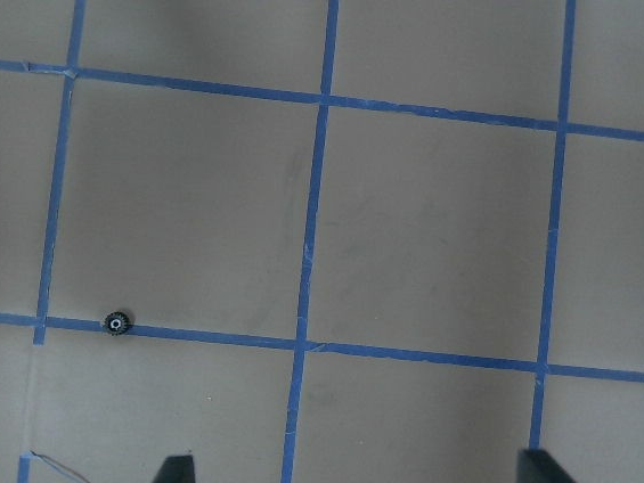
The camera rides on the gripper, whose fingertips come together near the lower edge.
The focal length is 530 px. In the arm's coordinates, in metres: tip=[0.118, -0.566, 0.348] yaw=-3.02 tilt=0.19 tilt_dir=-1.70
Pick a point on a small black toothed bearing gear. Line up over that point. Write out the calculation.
Small black toothed bearing gear: pixel (117, 324)
Going straight down, the gripper lands at: (310, 361)
Gap right in the image ≈ -0.179 m
Gap up in the image ≈ 0.040 m
Image right, in the arm's axes = (cos(yaw), sin(yaw)) = (cos(-3.02), sin(-3.02)) = (-0.993, -0.121)
Image up, in the arm's axes = (-sin(yaw), cos(yaw)) = (0.121, -0.993)
Move = gap right × image right + gap up × image up = -0.179 × (-0.993, -0.121) + 0.040 × (0.121, -0.993) = (0.183, -0.018) m
Goal = tip + move = (0.118, -0.566) + (0.183, -0.018) = (0.301, -0.584) m
Distance to move = √(0.183² + (-0.018)²) = 0.184 m
Lined up before the move (within 0.02 m)? 0.184 ≥ 0.02, so no
